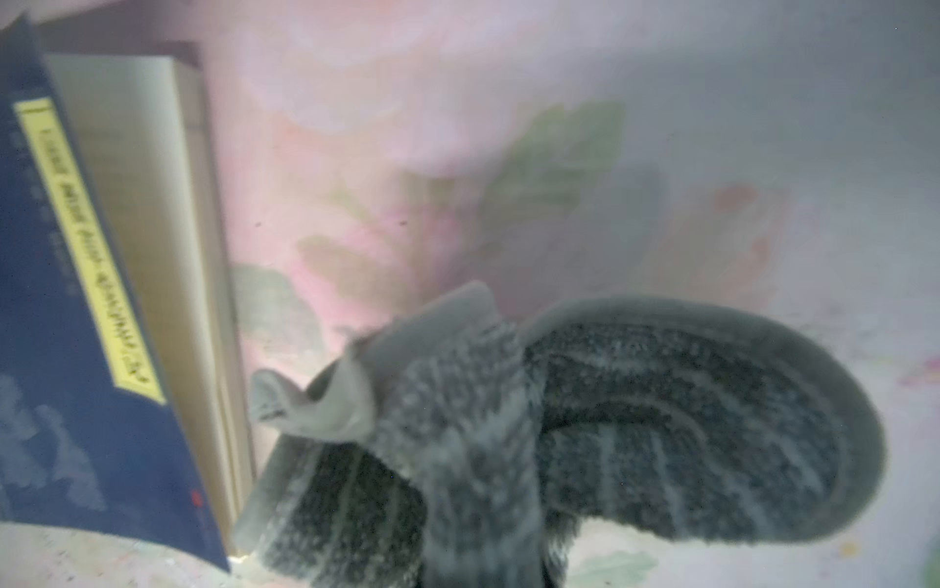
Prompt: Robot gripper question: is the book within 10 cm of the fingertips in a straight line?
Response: No

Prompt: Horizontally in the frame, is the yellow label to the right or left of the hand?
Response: Left

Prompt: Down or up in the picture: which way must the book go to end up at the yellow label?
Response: Up

